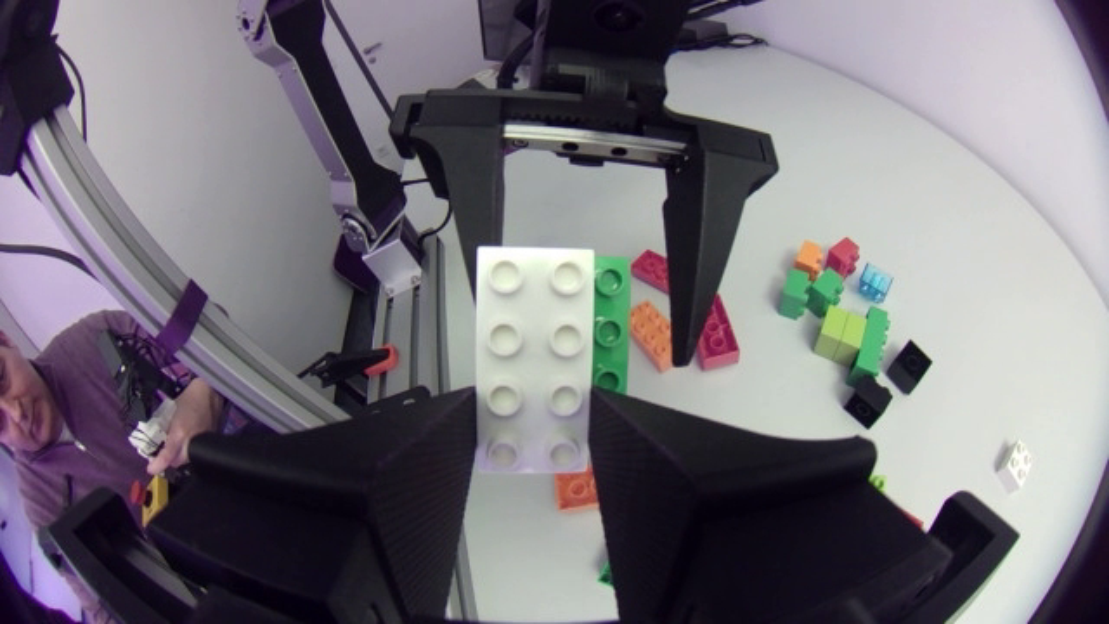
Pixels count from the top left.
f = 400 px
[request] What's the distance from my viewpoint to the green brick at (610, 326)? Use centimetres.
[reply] 12.2
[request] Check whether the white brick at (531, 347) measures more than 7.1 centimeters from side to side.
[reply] no
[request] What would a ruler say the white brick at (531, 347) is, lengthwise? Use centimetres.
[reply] 6.3
